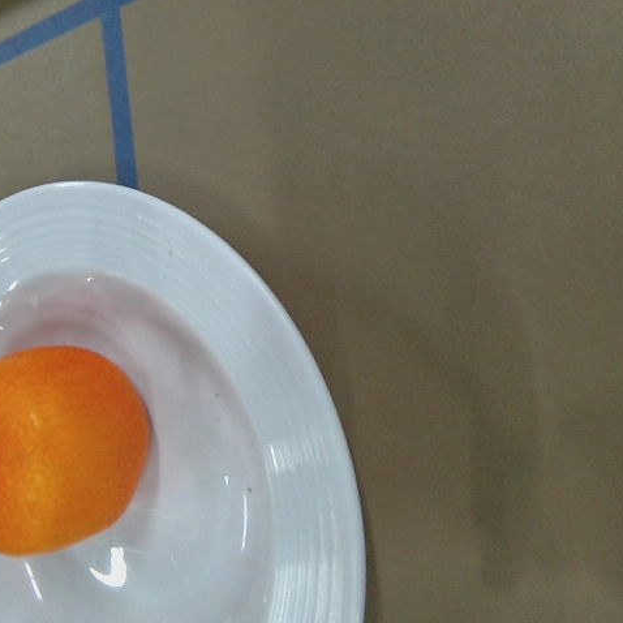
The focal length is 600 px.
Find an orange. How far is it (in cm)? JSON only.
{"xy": [42, 447], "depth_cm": 18.9}
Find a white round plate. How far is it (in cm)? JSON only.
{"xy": [239, 528], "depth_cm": 20.9}
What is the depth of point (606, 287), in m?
0.160
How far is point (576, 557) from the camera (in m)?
0.165
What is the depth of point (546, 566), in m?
0.169
